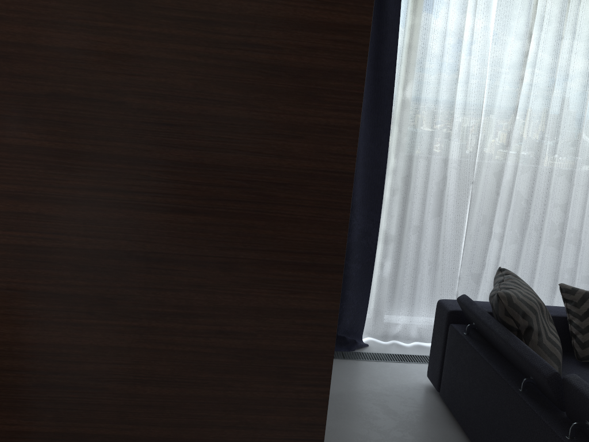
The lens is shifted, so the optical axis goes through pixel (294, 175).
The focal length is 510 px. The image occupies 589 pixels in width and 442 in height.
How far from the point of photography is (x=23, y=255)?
1423 mm

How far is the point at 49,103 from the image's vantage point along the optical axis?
1380 mm

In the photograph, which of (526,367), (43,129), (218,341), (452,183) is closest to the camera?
(43,129)

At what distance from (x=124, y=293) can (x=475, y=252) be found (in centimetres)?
257

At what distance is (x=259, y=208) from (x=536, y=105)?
8.35 ft

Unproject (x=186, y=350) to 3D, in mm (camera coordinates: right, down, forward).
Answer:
(-320, 517, 1501)

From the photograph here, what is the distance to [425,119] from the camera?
3258 mm

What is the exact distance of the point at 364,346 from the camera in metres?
3.29

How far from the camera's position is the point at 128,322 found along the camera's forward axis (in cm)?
147

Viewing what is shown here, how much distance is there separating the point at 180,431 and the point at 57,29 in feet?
3.97

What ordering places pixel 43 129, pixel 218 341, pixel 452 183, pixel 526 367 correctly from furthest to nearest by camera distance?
pixel 452 183, pixel 526 367, pixel 218 341, pixel 43 129

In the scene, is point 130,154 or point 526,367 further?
point 526,367

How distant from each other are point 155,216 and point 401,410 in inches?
72.9

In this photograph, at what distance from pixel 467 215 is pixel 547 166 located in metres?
0.62

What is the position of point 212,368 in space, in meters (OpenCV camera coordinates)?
(-0.24, 0.58, 1.52)

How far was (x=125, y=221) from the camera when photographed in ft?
4.72

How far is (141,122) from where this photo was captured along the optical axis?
4.62ft

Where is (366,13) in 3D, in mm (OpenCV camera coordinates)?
(201, -456, 1429)

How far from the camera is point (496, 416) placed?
2142mm

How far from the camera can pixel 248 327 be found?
1.51 m

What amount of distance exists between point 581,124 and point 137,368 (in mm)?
3056

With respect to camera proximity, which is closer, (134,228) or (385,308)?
(134,228)

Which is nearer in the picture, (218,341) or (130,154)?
(130,154)
